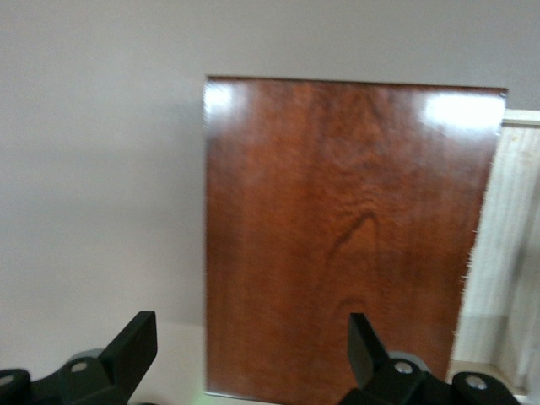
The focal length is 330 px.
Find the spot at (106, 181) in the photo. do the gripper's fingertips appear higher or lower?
In the photo, the gripper's fingertips appear lower than the spot at (106, 181).
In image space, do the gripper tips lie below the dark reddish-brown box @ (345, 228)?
Yes.
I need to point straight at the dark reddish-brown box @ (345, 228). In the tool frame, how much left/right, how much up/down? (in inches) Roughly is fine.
You'd move 3 inches right and 1 inch up.
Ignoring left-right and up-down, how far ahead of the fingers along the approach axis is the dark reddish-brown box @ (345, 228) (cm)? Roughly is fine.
The dark reddish-brown box @ (345, 228): 15 centimetres.
